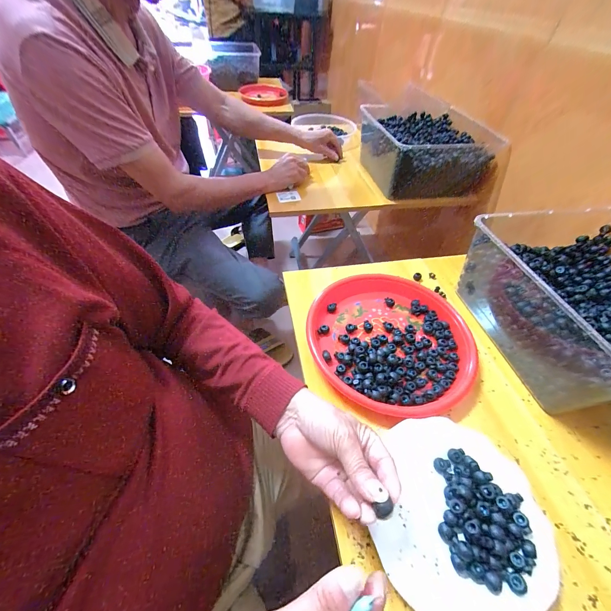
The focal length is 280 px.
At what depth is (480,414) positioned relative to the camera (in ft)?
1.27

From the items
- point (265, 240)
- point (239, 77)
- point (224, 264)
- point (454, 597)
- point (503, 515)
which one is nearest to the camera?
point (454, 597)

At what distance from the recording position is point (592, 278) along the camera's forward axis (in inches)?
19.53

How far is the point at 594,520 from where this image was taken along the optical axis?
0.31 m

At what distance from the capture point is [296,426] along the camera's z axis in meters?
0.30

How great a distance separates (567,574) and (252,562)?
13.04 inches

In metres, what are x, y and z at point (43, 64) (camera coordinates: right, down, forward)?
(-0.401, -0.369, 0.426)

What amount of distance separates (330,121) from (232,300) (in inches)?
34.34

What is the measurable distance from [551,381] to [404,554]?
0.947ft

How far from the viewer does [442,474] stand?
12.87 inches

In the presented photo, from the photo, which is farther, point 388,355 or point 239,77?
point 239,77

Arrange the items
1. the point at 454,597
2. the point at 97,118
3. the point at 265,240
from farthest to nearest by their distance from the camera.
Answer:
1. the point at 265,240
2. the point at 97,118
3. the point at 454,597

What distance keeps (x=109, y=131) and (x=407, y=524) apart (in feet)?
2.46

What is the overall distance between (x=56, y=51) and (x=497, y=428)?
831 mm

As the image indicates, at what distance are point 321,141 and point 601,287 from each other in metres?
0.81

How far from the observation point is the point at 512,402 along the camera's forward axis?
39.9 cm

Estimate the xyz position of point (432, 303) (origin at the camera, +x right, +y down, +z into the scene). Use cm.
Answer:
(22.6, -0.3, 49.8)

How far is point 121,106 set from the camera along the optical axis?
0.51m

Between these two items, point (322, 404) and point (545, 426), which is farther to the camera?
point (545, 426)

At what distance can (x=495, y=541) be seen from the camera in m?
0.28

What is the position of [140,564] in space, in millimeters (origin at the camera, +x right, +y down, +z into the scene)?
(-178, 279, 301)

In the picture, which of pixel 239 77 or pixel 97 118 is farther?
pixel 239 77

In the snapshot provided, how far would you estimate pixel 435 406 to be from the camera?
1.194 ft
